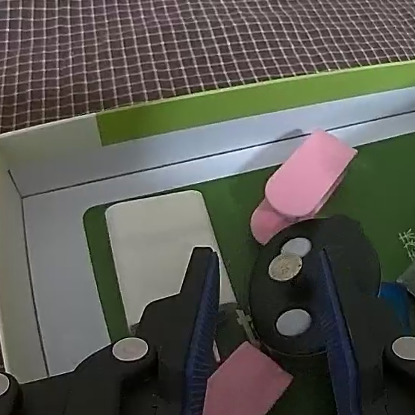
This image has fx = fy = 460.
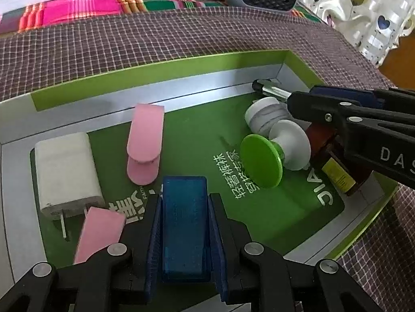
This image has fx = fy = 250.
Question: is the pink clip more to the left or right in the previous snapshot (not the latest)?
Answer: Right.

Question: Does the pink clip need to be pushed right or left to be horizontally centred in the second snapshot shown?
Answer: Right.

